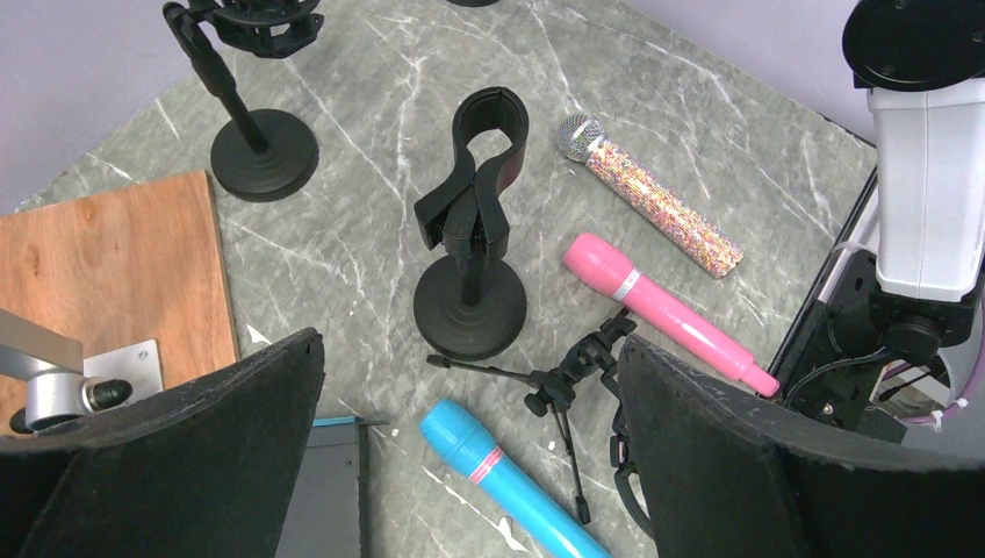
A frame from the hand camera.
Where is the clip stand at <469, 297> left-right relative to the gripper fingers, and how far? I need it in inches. 0.6 in left.
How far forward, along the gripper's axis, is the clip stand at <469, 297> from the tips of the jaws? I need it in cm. 19.8 cm.
